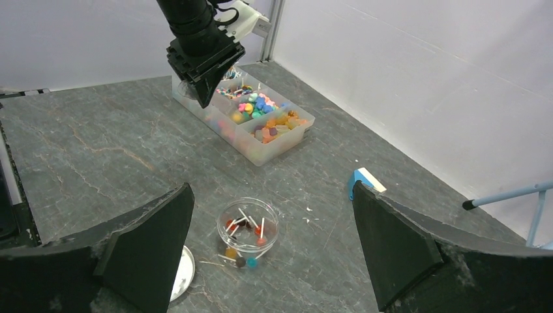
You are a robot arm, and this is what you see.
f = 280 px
The along-axis distance from the fingertips to the blue-and-white block near (362, 173) works out to 241 millimetres.
